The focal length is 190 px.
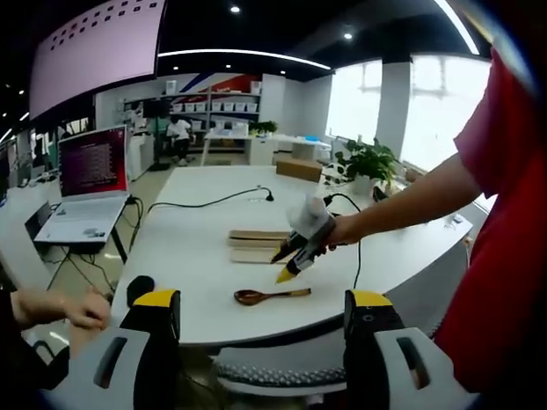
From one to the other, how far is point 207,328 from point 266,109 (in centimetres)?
616.5

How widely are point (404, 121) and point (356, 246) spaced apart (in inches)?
108.14

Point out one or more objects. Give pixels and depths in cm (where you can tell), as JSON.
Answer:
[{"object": "laptop", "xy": [83, 182]}, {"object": "spoon", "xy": [270, 296], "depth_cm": 38.6}, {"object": "round table", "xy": [197, 249], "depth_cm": 50.1}]

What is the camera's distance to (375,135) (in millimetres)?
2813

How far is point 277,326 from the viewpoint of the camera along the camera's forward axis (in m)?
0.319

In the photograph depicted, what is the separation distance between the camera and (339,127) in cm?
393.7

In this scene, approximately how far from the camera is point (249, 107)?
5272mm

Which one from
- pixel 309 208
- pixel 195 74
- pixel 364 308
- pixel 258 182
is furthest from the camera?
pixel 195 74

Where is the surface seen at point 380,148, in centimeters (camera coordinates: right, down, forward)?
(65.9, -35.0, 97.6)

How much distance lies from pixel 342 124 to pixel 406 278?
163.29 inches

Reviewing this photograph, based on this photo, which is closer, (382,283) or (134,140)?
(382,283)

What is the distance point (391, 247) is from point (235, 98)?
6.041 m

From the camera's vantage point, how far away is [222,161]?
4057 mm

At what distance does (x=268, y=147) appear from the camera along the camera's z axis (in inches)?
127.20

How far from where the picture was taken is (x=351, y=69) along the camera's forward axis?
10.572 ft

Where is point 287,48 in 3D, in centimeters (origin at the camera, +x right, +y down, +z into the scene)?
(36.7, -394.7, 347.4)

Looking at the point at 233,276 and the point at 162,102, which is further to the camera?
the point at 162,102

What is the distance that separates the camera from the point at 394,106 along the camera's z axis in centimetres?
228.0
